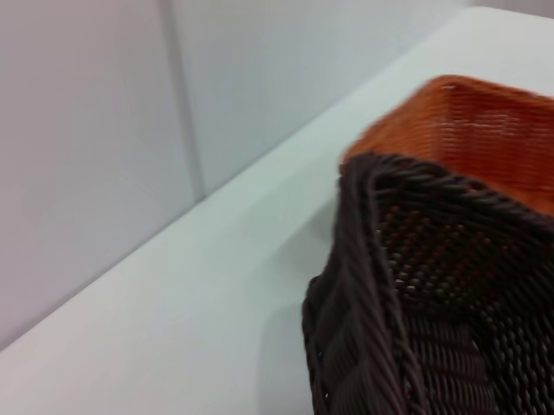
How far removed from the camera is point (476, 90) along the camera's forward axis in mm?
538
